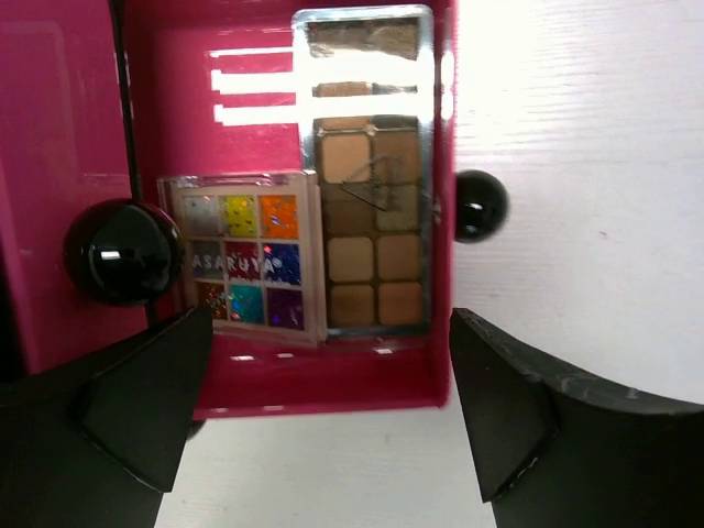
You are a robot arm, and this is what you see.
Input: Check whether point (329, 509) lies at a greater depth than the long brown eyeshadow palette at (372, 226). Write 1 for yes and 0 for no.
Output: 1
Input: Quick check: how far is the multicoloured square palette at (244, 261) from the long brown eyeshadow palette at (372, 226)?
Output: Looks like 5.5 centimeters.
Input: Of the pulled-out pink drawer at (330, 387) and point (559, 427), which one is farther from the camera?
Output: the pulled-out pink drawer at (330, 387)
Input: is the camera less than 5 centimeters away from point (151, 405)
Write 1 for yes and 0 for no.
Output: 0
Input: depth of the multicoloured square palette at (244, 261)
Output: I'd say 18.1 centimeters.
